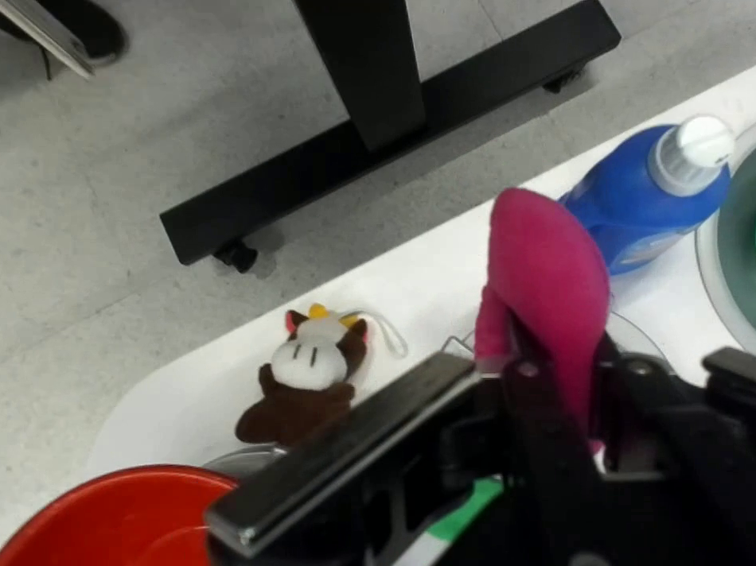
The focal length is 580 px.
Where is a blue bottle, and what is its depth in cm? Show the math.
Position in the image: (648, 193)
Opposite edges: (625, 140), (691, 231)
Span in the image = sqrt((691 - 625)^2 + (231 - 140)^2) = 112 px
Physical span ≈ 4.5 cm
Depth = focal length * physical span / span in the image = 580 * 4.5 / 112 = 23.3 cm
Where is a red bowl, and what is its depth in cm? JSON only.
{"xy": [129, 539], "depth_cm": 27.3}
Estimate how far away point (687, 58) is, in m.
0.80
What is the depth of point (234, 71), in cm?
84.0
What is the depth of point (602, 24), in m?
0.72
